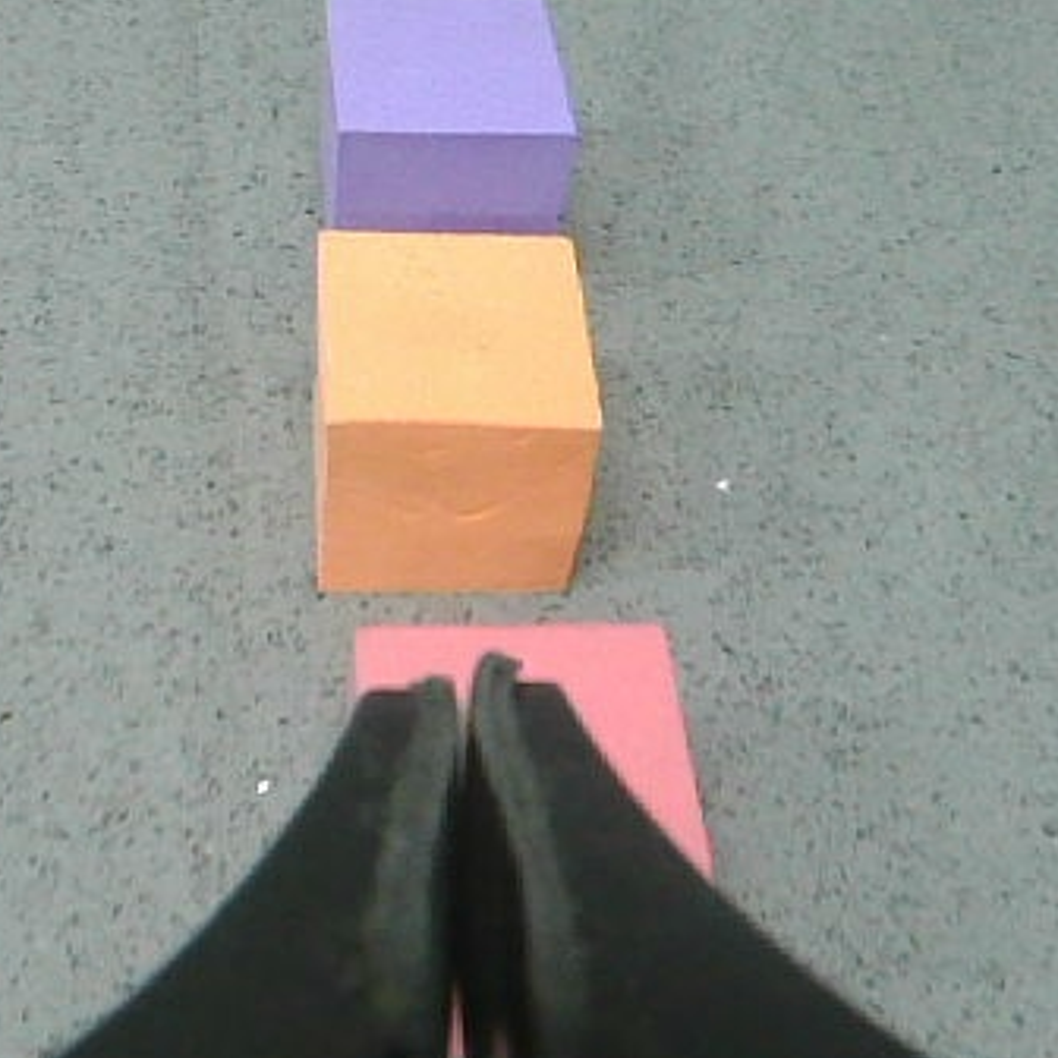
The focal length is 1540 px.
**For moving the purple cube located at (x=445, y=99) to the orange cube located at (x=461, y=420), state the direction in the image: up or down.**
down

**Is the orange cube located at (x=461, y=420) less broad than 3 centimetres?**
no

